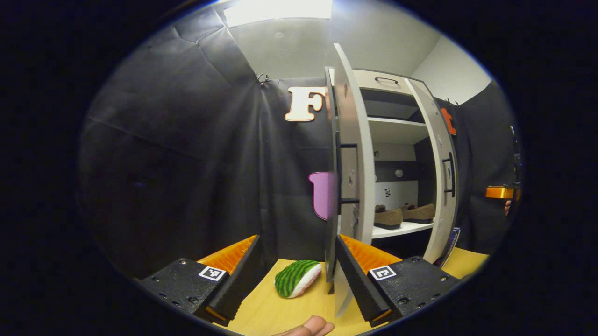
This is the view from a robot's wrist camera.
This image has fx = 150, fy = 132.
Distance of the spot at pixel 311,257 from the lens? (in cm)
79.3

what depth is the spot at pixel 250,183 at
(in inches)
26.9

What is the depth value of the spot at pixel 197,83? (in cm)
30.0

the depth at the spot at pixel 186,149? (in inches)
12.6

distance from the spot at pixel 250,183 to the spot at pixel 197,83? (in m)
0.539

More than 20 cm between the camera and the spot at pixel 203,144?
Yes.

